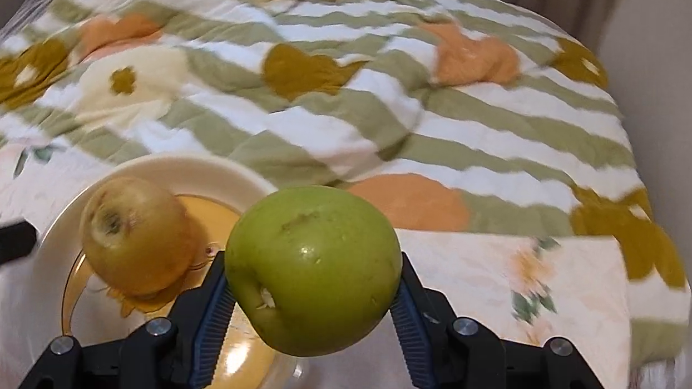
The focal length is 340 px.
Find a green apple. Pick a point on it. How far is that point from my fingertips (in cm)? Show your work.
Where the fingertips would meet: pixel (313, 268), depth ~ 12.9 cm
Green apple: pixel (313, 260), depth ~ 8.4 cm
Forward = object depth - fingertip depth = 8.4 - 12.9 = -4.5 cm
Right of the fingertips ~ 0.0 cm
Down from the fingertips ~ -1.5 cm
Total distance = sqrt(forward**2 + right**2 + down**2) = sqrt((-4.5)**2 + 0.0**2 + (-1.5)**2) = 4.7 cm
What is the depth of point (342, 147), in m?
0.438
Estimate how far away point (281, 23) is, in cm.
76.4
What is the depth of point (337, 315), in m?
0.084
